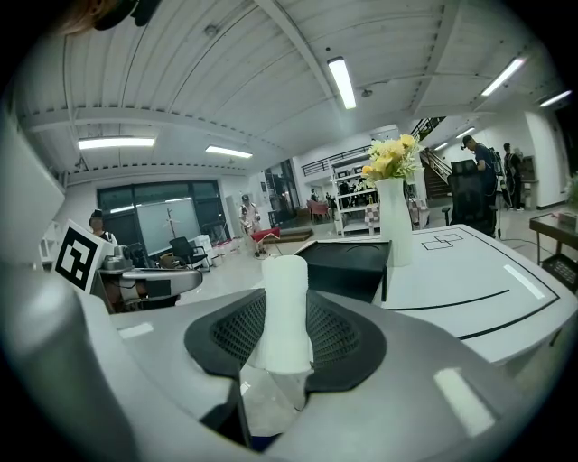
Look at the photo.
### Work out whether point <396, 308> or the small white cylinder near <284, 310> is the more distant one.
point <396, 308>

### ok so point <295, 244> and the box near <348, 266>, which one is further away from the camera in this shot
point <295, 244>

### Could you work out the distance between point <396, 308> and the box near <348, 266>, in m?
0.13 m

### Depth to point <363, 220>, please. Use m.
3.55 m

### Is point <233, 234> less than 3 m out from the lens?
nope

### Quick one: depth of point <335, 135>, in m?
3.37 m

### How far does the camera sit from point <212, 187>, in m?
4.27 m

### camera to point <261, 175> distance pls
Use m.
5.14 m

